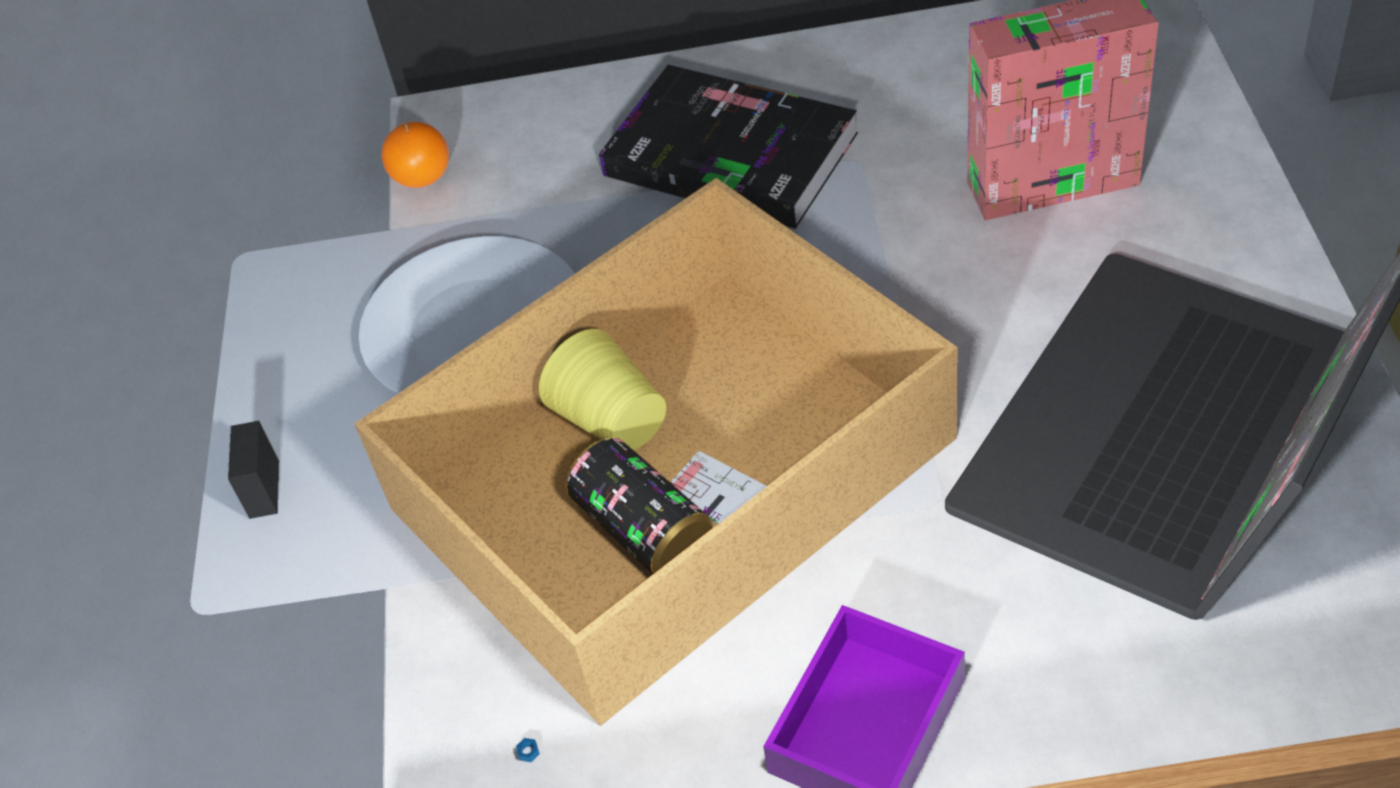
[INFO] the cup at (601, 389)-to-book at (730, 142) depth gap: 0.26m
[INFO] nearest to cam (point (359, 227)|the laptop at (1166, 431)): The laptop at (1166, 431)
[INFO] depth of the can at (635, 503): 1.36m
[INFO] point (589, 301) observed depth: 1.48m
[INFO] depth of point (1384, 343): 2.61m
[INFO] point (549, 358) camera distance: 1.45m
